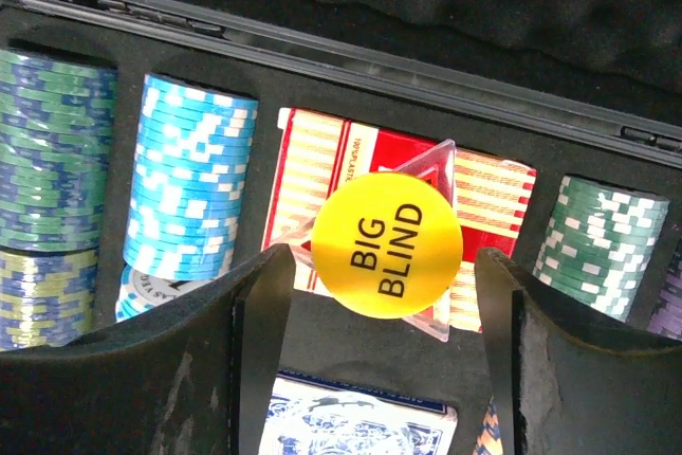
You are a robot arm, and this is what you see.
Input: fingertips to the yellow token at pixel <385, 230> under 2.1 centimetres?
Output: yes
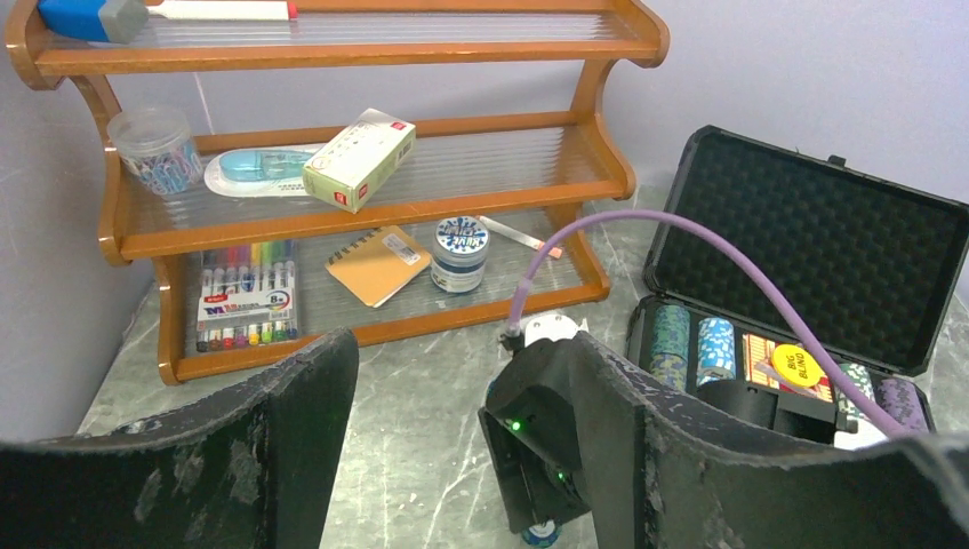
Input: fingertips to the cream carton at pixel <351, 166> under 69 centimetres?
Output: yes
